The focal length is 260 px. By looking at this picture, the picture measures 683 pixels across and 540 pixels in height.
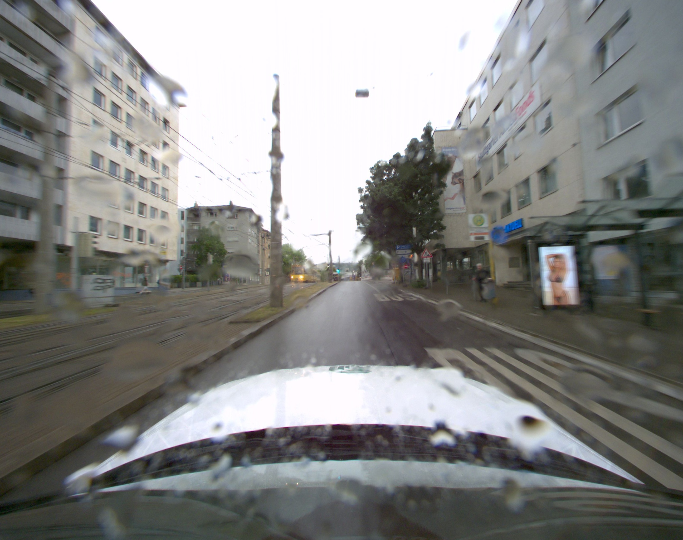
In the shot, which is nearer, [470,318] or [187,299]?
[470,318]

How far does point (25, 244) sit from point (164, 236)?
11.4 m

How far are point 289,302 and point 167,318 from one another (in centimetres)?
433

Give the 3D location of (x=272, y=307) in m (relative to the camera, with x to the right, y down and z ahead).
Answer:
(-2.73, 1.43, 9.51)

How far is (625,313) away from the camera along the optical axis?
6953 millimetres

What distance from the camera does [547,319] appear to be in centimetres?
631

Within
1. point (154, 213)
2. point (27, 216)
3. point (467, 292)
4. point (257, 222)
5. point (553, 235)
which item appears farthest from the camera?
point (257, 222)

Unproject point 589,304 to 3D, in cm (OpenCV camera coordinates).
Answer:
(833, 124, 876)

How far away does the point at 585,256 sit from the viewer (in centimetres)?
725

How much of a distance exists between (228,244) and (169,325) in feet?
180

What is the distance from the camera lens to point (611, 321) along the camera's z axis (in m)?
6.01

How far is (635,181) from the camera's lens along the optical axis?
415 inches

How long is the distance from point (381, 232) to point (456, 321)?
46.4 feet

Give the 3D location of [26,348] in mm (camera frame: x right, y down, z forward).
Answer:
(-6637, 1651, 5308)

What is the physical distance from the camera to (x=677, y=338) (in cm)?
455

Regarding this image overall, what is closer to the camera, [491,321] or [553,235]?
[491,321]

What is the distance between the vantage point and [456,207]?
73.5 feet

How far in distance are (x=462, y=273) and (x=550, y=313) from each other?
1966 cm

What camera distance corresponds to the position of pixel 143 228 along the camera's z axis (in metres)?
26.6

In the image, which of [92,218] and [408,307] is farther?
[92,218]

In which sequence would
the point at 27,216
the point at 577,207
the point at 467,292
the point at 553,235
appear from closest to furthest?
the point at 553,235
the point at 577,207
the point at 467,292
the point at 27,216

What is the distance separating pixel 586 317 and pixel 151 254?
34460 mm

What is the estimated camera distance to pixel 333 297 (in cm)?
1429
